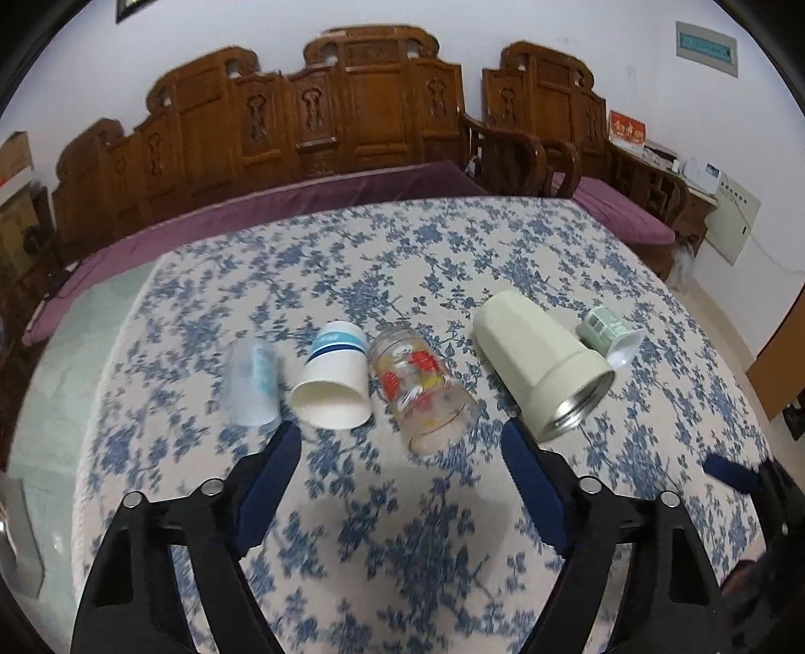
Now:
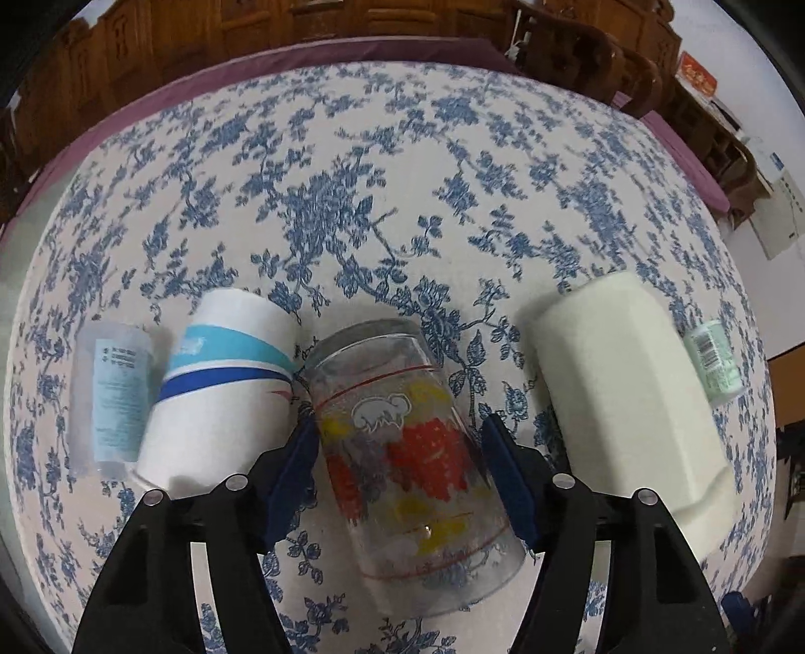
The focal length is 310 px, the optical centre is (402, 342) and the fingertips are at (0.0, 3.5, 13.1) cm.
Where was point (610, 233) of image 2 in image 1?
[528, 285]
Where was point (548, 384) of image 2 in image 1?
[489, 358]
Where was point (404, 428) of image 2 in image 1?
[412, 352]
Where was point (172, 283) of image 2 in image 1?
[280, 335]
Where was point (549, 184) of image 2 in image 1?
[486, 268]
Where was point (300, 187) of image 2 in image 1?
[347, 288]
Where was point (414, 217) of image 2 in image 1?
[411, 298]
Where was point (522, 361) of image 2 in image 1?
[475, 353]
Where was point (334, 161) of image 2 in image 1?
[363, 274]
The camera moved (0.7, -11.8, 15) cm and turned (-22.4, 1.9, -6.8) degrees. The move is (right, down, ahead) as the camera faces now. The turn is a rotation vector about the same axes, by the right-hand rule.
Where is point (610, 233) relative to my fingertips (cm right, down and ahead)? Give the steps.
Same point in image 1: (528, 285)
Lens distortion: too large to triangulate
Depth by eye ≈ 20.8 cm
Right of the camera ≈ 17.7 cm
Down from the camera ≈ -9.3 cm
From the fingertips = (right, down, depth) - fingertips = (17.7, -9.3, 20.8) - (0.0, 3.5, 13.1) = (17.7, -12.8, 7.7) cm
Between the fingers? no
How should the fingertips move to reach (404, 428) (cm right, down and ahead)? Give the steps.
Same point in image 1: (412, 352)
Lens distortion: small
With the camera's turn undone = (412, 352) rotated by (22.4, -1.9, 6.8) degrees = (408, 227)
Disparity in y = 227 - 428 = -201 px
Pixels from centre = 227 - 342 = -115 px
Depth = (focal length × move down - pixels from centre × move ahead) / disparity = (310 × (-11.8) - (-115) × 15) / (-201) = (-3658 - (-1725)) / (-201) = -1933 / (-201) = 9.6 cm
Right of the camera = (x - centre x) × depth / focal length = (404 - 402) × 9.6 / 310 = 0.1 cm
Down from the camera = (y - centre y) × depth / focal length = (428 - 342) × 9.6 / 310 = 2.7 cm
From the fingertips = (right, down, depth) - fingertips = (0.1, 2.7, 9.6) - (0.0, 3.5, 13.1) = (0.1, -0.8, -3.5) cm
Between the fingers? maybe
